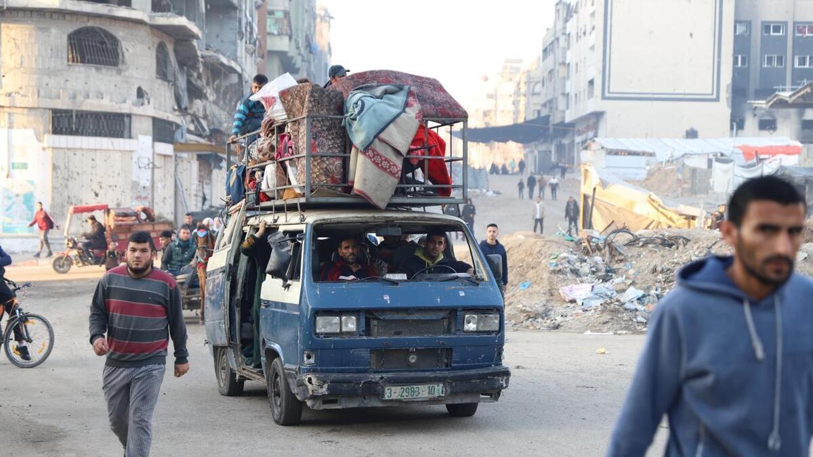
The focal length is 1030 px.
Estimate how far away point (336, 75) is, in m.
11.406
